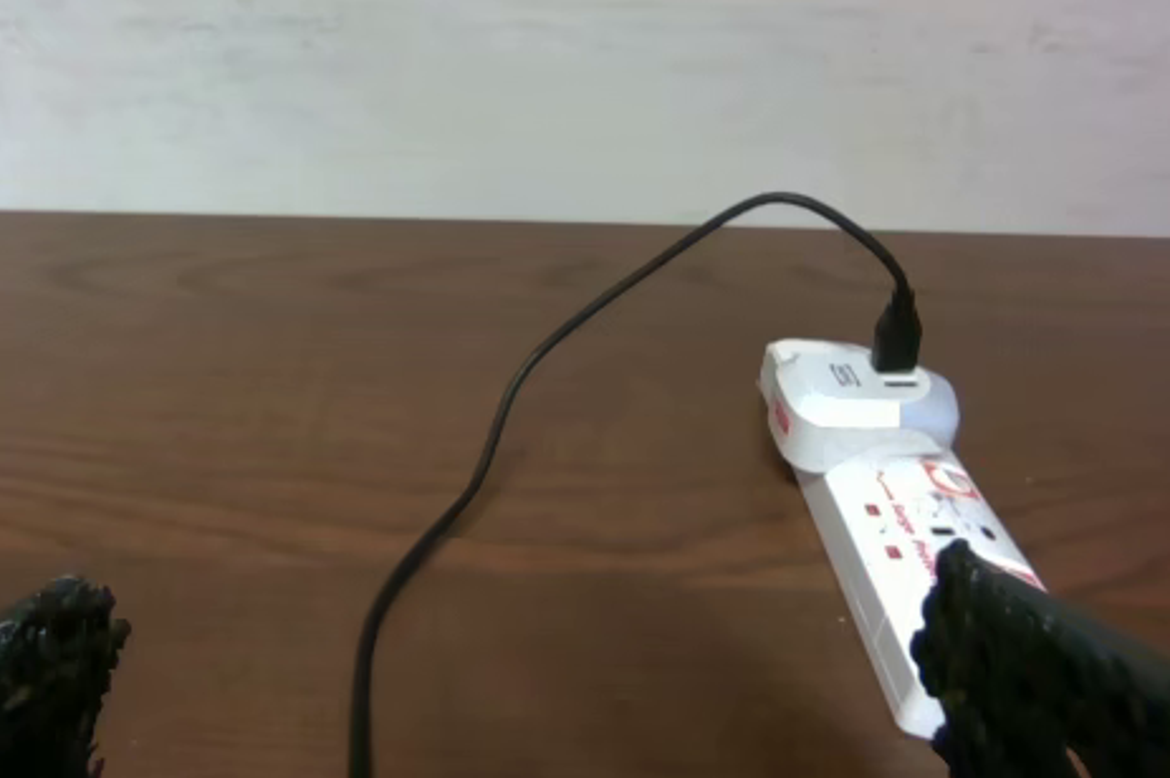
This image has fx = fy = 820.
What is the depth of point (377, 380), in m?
0.438
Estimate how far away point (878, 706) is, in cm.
27.1
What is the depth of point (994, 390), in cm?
43.0
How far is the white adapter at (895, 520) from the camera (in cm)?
34.0
